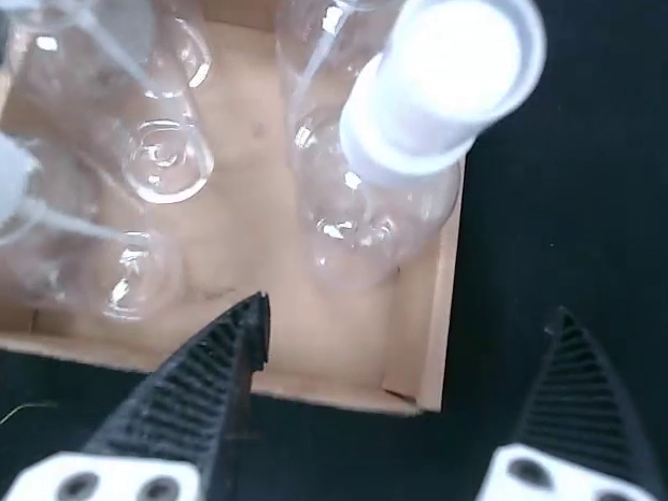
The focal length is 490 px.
Along the camera's viewing axis, the spot at (141, 154) is 209 mm out.
The z-distance from the camera to the spot at (215, 477) is 81 mm.
From the lens, the spot at (239, 243) is about 207 mm away.
The camera is separated from the spot at (219, 249) by 205 mm.
Measured in 3D, the distance from the spot at (219, 249) to the spot at (347, 414) is 85 mm.
The distance from the camera to the spot at (182, 173) exceeds that to the spot at (12, 152) by 114 mm.
The spot at (347, 414) has a depth from the camera of 196 mm.
